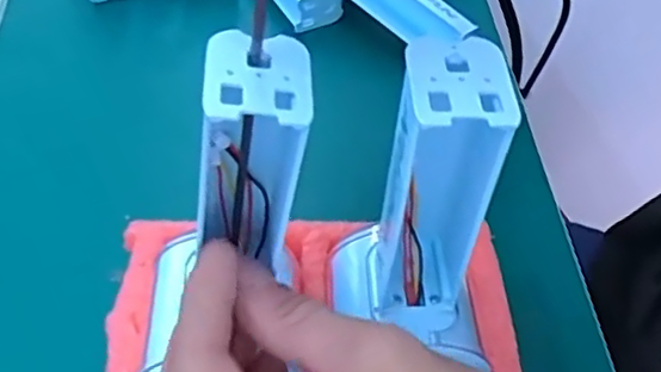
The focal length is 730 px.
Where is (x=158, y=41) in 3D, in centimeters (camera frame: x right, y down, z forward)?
(-10.2, -8.6, 43.7)

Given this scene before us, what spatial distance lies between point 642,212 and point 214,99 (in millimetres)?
355

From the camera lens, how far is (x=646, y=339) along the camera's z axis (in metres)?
0.377

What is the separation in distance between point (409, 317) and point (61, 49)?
270mm

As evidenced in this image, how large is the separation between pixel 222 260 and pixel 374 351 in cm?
4.9

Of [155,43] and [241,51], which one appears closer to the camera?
[241,51]

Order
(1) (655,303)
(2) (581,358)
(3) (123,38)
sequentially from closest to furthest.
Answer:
(2) (581,358)
(1) (655,303)
(3) (123,38)

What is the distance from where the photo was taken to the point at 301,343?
0.195m

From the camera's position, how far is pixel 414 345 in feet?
0.633

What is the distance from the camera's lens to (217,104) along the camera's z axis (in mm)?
169

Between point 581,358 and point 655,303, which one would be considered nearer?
point 581,358

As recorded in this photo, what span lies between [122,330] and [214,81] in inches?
5.02

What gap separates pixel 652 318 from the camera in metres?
0.379

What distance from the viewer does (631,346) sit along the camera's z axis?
0.386 meters

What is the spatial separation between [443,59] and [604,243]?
31.1 cm

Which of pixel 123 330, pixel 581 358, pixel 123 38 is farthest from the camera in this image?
pixel 123 38

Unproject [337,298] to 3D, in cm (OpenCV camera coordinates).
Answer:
(0.3, 4.2, 27.6)

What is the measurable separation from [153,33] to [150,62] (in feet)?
0.080

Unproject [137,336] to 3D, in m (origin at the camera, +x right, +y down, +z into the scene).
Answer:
(-0.068, 0.053, 0.263)

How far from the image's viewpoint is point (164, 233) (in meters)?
0.289

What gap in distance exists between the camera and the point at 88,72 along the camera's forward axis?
40.9cm

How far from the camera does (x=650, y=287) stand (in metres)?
0.392
